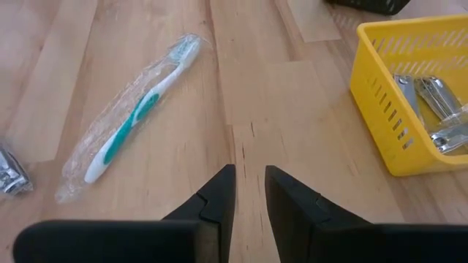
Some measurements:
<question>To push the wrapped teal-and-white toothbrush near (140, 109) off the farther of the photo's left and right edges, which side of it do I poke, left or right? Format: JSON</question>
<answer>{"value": "left"}</answer>
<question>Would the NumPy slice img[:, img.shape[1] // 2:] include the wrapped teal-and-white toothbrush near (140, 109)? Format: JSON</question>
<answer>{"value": "no"}</answer>
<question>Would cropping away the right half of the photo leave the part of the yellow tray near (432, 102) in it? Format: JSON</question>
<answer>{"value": "no"}</answer>
